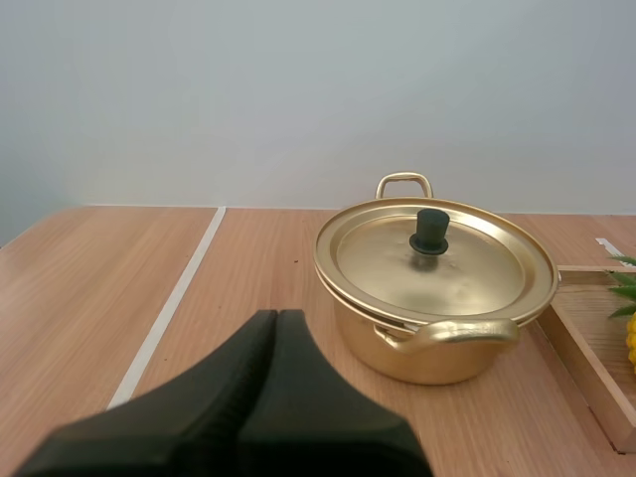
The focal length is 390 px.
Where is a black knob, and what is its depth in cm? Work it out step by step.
Position in the image: (427, 240)
Opposite edges: (428, 254), (430, 209)
Apparent size = sqrt((430 - 428)^2 + (254 - 209)^2) = 45 px
Physical size ≈ 3.4 cm
Depth = focal length * physical size / apparent size = 390 * 3.4 / 45 = 29.5 cm
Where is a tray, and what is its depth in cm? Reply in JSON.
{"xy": [588, 340], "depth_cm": 29.7}
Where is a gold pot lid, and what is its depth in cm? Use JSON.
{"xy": [392, 262], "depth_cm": 27.3}
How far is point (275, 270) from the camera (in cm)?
38.9
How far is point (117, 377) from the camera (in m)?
0.275
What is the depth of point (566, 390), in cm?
26.8
